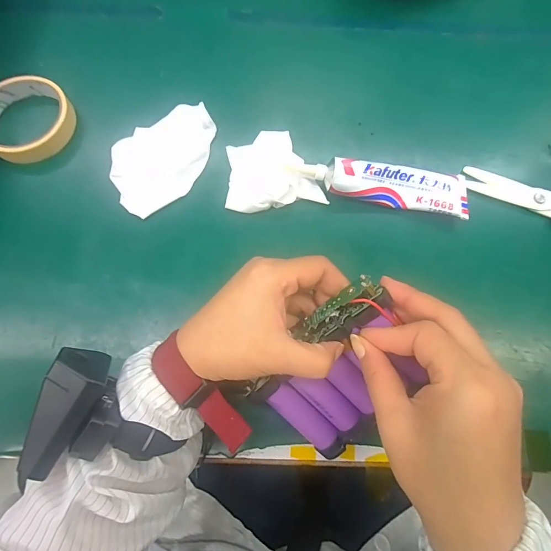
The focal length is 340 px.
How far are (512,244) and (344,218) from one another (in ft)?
0.521

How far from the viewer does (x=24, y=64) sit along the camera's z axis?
0.361 meters

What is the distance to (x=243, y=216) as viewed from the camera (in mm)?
327

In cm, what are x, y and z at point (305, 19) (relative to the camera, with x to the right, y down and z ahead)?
(3.5, -30.4, 41.0)

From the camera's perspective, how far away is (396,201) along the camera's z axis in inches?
12.91

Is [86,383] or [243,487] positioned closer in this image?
[86,383]

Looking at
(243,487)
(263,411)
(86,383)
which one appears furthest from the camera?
(243,487)

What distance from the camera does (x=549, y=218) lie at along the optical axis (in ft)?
1.087

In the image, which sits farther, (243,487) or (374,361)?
(243,487)

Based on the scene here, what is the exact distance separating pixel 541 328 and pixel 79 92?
506 millimetres

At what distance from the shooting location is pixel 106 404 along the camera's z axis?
0.650ft

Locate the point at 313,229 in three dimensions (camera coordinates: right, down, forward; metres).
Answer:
(0.036, -0.044, 0.330)

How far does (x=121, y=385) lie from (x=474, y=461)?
191 millimetres

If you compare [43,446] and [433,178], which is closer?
[43,446]

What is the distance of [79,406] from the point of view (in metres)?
0.191

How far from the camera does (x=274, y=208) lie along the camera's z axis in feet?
1.087

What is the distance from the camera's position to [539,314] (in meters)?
0.307

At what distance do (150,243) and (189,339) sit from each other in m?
0.136

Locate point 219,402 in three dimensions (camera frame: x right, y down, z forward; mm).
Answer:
(-36, 82, 222)

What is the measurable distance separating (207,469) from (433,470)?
0.344 metres

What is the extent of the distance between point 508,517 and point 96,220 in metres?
0.358

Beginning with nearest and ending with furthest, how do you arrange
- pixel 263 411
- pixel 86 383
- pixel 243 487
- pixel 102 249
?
pixel 86 383, pixel 263 411, pixel 102 249, pixel 243 487

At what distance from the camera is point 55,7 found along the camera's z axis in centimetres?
39.3
